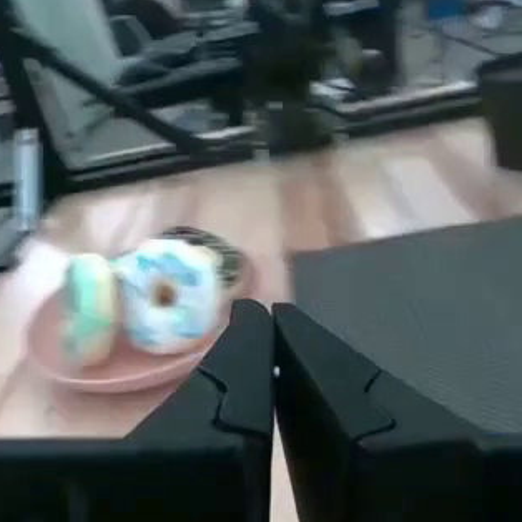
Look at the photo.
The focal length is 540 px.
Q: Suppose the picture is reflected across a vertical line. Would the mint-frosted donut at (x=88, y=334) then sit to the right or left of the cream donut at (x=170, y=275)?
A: Right
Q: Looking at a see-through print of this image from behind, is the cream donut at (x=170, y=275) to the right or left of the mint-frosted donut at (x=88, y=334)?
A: Left
